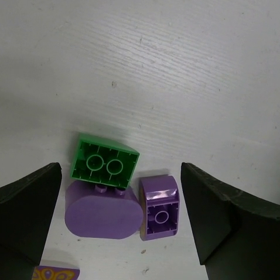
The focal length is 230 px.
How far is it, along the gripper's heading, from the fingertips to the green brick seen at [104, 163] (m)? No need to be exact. 0.02 m
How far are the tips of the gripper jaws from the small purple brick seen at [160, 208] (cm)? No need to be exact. 8 cm
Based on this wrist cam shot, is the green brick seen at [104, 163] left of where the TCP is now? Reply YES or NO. YES
